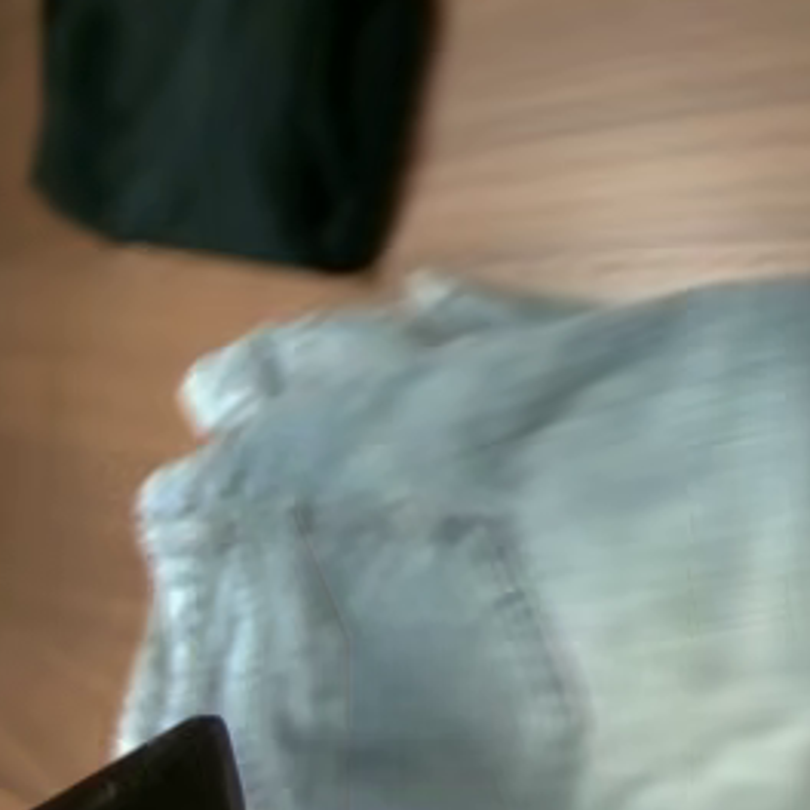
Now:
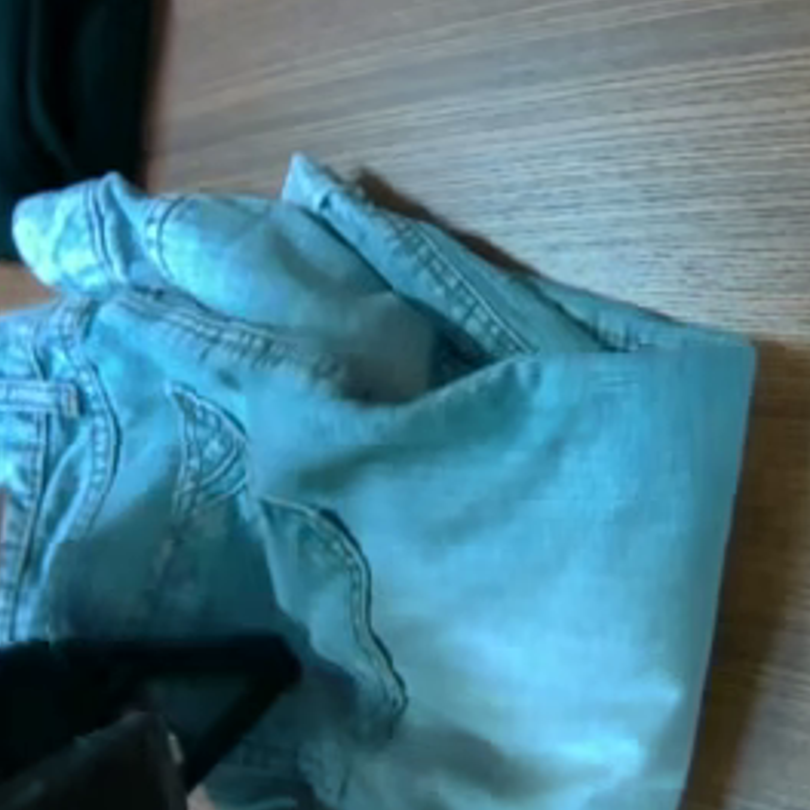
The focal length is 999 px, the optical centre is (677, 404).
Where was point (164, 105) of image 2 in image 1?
[431, 112]
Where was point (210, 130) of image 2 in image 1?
[469, 141]
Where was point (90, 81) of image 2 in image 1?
[364, 85]
